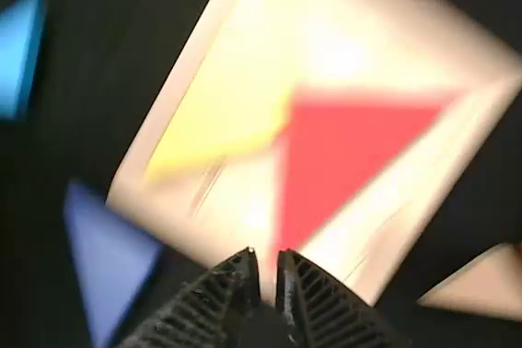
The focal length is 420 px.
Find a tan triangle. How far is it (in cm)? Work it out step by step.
Location: (483, 284)
Edge pixels: (476, 314), (486, 252)
Size in the image = √((486 - 476)² + (314 - 252)²) = 63 px
Physical size ≈ 2.8 cm
Depth = focal length × physical size / size in the image = 420 × 2.8 / 63 = 18.7 cm
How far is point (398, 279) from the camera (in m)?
0.180
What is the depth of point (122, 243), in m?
0.178
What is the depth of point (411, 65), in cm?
17.1
